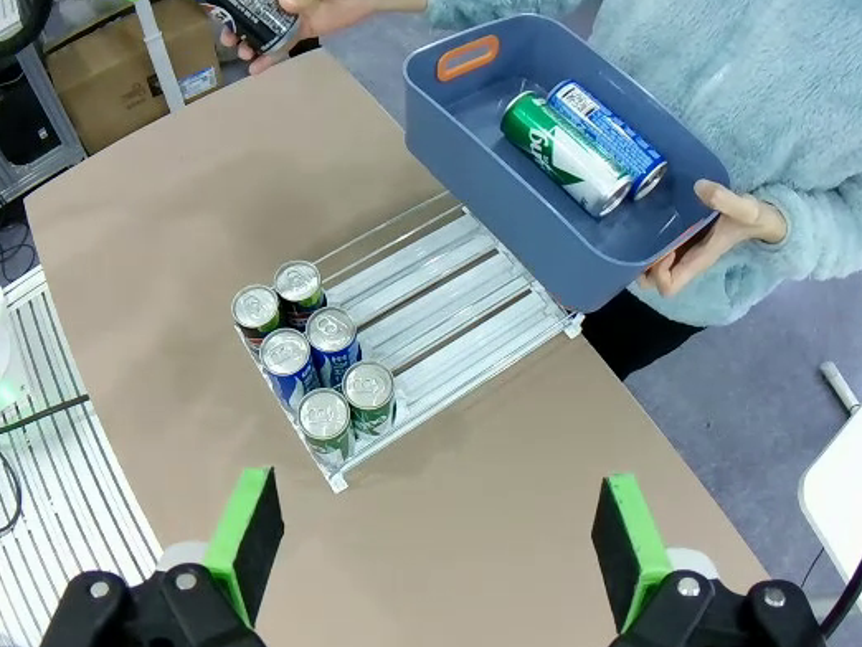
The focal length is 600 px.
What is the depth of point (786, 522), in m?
1.576
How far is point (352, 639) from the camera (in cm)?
59.7
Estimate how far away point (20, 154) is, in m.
1.647
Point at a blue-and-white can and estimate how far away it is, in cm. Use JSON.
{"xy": [573, 103], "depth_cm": 53.5}
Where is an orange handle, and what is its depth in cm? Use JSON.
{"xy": [474, 53], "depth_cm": 55.0}
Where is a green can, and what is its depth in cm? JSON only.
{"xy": [534, 127], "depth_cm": 52.5}
